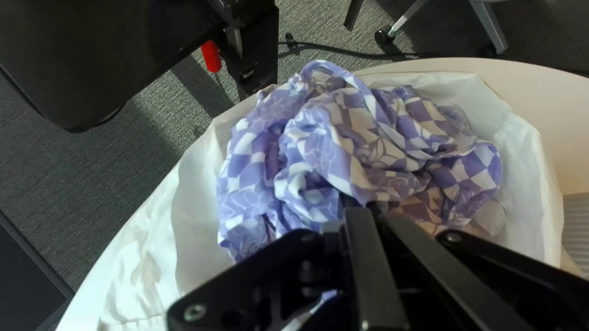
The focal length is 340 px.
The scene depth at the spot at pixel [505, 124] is 23.8 cm.
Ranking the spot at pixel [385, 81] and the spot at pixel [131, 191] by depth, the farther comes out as the spot at pixel [131, 191].
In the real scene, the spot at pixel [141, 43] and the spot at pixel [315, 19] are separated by 106.8 cm, point to point.
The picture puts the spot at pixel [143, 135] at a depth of 114.4 cm.
